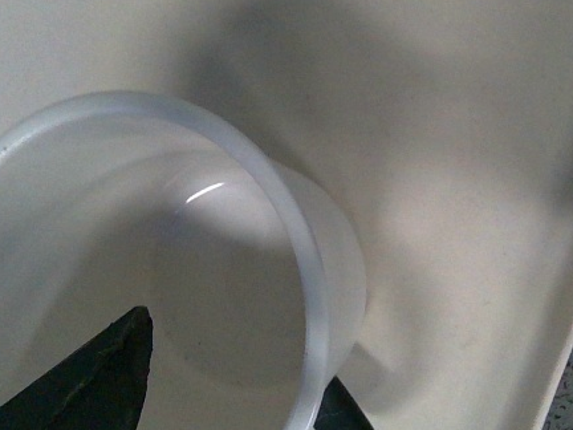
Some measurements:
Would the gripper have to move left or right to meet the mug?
It's left for the mug.
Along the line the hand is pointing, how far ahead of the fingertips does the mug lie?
That'd be 8.0 cm.
